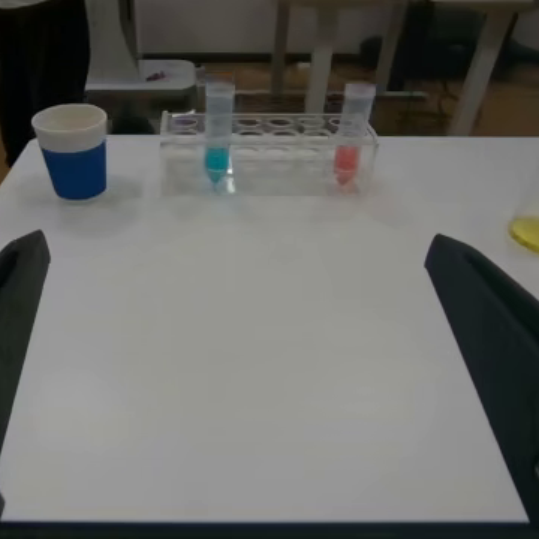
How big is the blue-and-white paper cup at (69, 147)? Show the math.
Real span ≈ 10.3 cm
Edge pixels: (69, 105), (69, 198)
Apparent span = 198 − 105 = 93 px
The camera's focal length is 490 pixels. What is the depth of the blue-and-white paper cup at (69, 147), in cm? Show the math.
Distance = focal length × real span ÷ apparent span = 490 × 10.3 ÷ 93 = 54.3 cm
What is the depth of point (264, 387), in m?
0.359
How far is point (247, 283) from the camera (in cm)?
44.6
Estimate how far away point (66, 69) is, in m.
1.512
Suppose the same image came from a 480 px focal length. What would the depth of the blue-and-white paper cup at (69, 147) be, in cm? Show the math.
Distance = focal length × real span ÷ apparent span = 480 × 10.3 ÷ 93 = 53.2 cm
